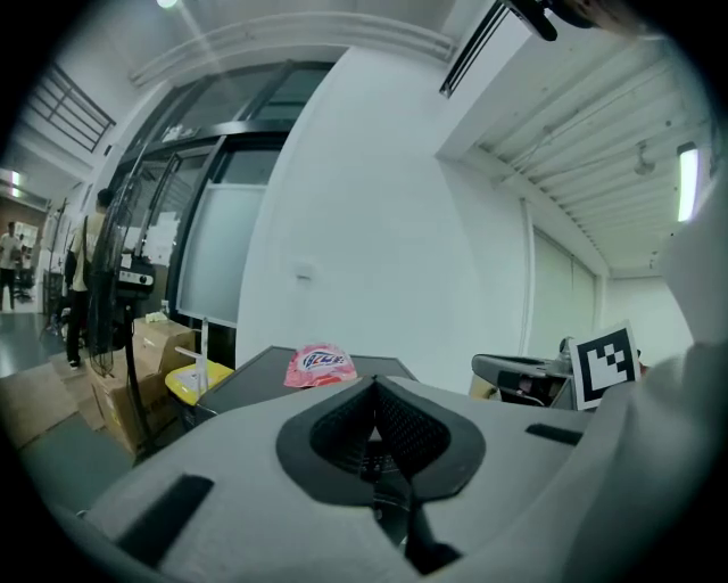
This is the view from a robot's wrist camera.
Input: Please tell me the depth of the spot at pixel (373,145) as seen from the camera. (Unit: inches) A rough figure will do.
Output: 43 in
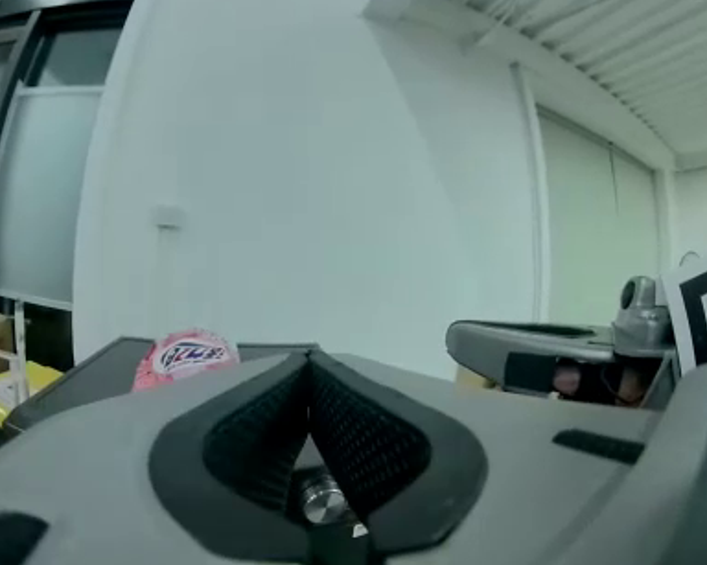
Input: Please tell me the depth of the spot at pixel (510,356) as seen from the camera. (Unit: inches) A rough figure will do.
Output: 7 in
